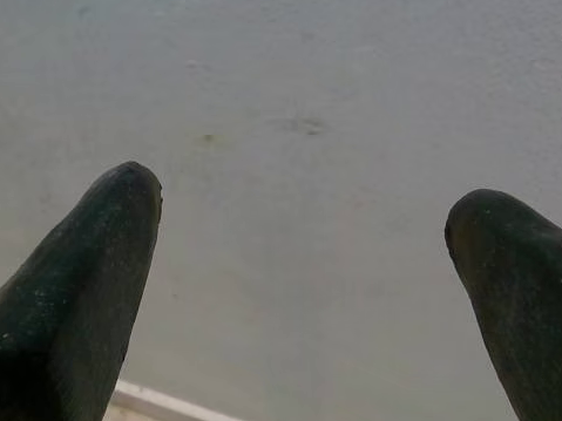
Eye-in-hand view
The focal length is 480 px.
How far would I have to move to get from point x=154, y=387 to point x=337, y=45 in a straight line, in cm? 66.2
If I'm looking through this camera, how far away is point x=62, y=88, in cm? 34.1
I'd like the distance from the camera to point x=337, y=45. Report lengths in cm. 26.2
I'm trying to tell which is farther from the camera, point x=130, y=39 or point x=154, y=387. point x=154, y=387
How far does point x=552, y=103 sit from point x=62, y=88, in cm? 32.0
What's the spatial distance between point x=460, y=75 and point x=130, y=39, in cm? 20.1
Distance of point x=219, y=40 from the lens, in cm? 27.9
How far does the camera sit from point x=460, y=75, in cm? 25.6
